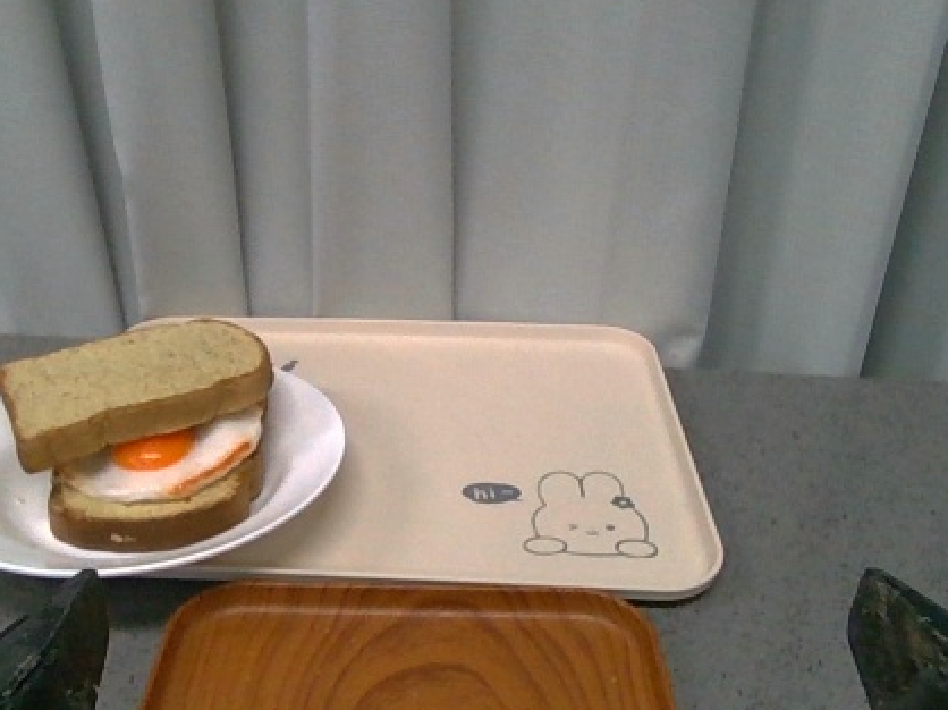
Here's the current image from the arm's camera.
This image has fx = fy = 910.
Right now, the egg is 38.7 cm from the gripper tips.
